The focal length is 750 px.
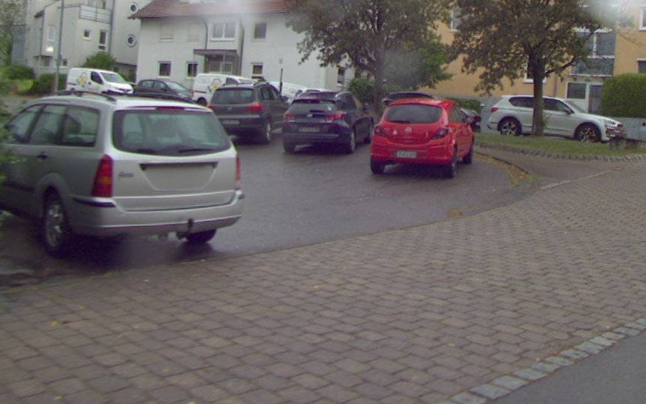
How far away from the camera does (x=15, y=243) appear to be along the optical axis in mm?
7334

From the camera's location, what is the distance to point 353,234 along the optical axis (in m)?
8.41

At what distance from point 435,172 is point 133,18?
54268 millimetres

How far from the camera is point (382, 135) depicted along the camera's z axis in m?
14.7

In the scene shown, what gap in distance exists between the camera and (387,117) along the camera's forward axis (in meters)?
14.8

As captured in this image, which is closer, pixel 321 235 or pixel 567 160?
pixel 321 235

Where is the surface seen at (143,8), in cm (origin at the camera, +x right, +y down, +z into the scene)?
(-1400, -1452, 5729)

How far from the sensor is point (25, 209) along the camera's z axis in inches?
304

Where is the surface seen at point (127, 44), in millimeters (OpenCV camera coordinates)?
(-16912, -13070, 63677)

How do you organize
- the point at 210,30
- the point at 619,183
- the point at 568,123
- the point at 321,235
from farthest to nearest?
the point at 210,30
the point at 568,123
the point at 619,183
the point at 321,235

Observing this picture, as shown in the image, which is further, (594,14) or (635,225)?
(594,14)

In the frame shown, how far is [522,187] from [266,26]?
3979cm

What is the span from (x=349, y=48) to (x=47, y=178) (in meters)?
22.1

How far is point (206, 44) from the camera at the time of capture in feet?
176

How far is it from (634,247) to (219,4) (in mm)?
48433

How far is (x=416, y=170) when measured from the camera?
49.8 ft

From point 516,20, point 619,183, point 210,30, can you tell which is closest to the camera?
point 619,183

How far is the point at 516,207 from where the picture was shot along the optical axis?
35.4 feet

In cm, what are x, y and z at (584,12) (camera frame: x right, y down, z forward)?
(727, -505, 2039)

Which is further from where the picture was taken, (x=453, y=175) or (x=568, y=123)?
(x=568, y=123)

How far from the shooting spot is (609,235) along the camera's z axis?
9.03m

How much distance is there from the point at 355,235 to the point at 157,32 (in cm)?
5151

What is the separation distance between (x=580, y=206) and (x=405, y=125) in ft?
14.2
